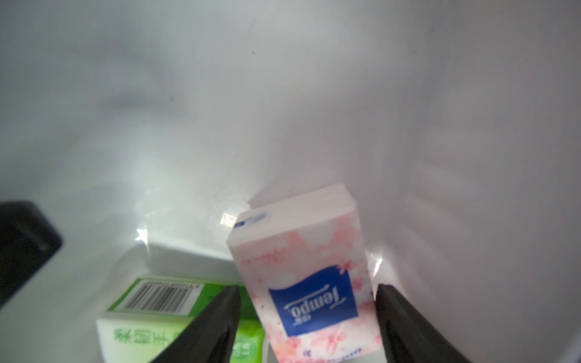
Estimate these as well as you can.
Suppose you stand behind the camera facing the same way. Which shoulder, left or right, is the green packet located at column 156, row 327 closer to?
Left

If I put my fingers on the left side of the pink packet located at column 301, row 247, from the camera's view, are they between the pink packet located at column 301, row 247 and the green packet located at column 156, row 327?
Yes

